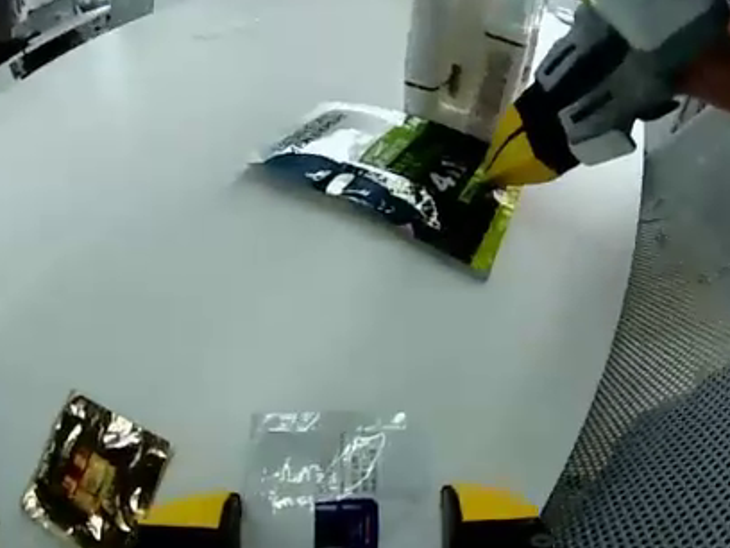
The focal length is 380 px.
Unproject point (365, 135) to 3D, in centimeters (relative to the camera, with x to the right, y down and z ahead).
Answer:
(0.2, -9.4, 24.5)

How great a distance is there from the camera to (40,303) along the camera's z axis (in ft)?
0.511

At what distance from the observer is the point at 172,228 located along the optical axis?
7.52 inches

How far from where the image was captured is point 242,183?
0.705 ft

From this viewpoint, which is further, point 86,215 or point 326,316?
point 86,215

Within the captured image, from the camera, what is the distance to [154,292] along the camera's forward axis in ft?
0.535

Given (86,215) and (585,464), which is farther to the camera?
(86,215)

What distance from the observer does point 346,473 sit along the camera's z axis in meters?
0.120

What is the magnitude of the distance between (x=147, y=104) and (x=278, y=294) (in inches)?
11.19

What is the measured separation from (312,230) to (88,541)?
179mm

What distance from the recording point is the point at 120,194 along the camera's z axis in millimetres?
212

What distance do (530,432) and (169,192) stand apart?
9.24 inches

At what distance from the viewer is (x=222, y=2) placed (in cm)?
70.6

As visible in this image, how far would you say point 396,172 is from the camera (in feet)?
0.721

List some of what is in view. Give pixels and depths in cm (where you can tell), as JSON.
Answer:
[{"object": "round white counter", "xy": [163, 212], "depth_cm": 20.0}, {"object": "clear sachet", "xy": [333, 498]}, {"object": "gold sachet", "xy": [95, 471], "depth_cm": 10.7}]

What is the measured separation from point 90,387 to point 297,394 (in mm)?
97

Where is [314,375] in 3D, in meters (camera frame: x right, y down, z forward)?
(-0.020, 0.039, 0.143)

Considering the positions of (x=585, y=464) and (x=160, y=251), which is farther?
(x=160, y=251)
